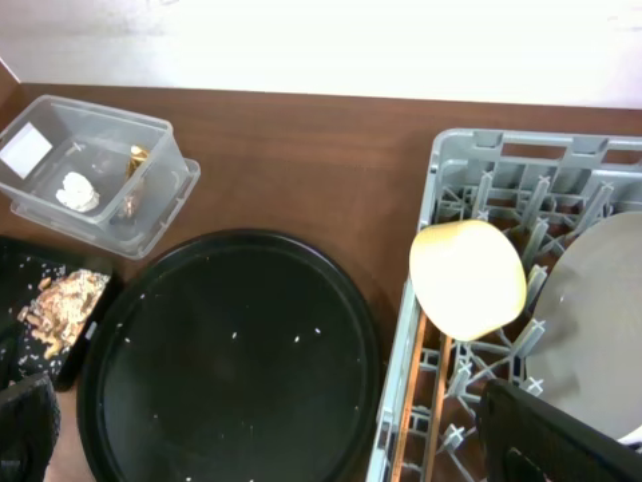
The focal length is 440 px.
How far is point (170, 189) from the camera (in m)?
0.657
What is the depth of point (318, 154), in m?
0.666
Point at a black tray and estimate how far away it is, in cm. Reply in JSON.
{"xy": [230, 383], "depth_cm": 50.2}
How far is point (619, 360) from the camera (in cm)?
31.8
